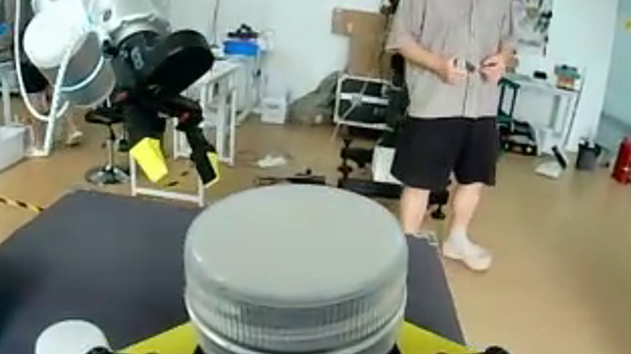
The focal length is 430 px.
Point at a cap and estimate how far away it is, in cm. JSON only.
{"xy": [296, 270], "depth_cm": 7.6}
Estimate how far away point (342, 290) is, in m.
0.072
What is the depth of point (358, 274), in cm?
7.6
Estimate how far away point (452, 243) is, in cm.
202.8
